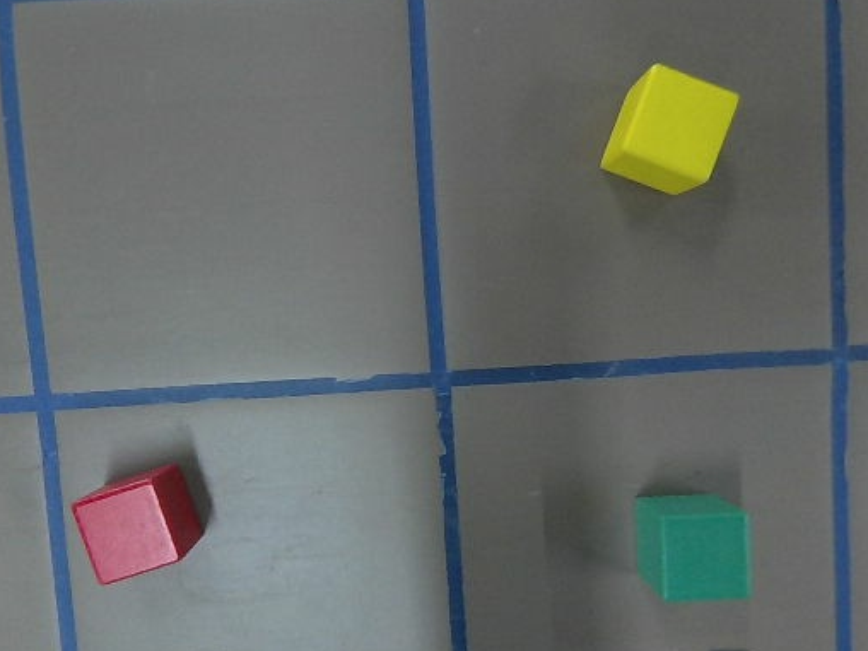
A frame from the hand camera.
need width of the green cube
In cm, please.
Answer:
6.3 cm
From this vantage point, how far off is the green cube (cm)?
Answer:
43.7 cm
